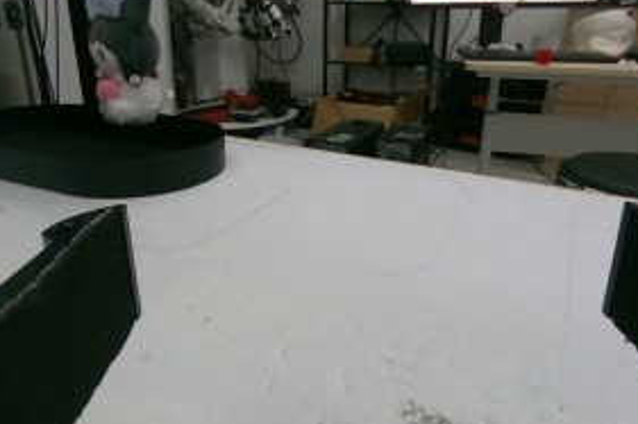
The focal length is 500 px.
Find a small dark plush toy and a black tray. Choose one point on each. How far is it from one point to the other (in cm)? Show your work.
Small dark plush toy: at (126, 51), depth ≈ 42.4 cm
Black tray: at (119, 171), depth ≈ 36.2 cm
Offset across the image ≈ 10.9 cm
Depth offset = 42.4 − 36.2 = 6.2 cm
Total distance = √(offset across the image² + depth offset²) = √(10.9² + 6.2²) = 12.5 cm
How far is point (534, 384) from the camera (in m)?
0.189
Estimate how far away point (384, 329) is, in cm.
22.1
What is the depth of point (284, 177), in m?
0.417
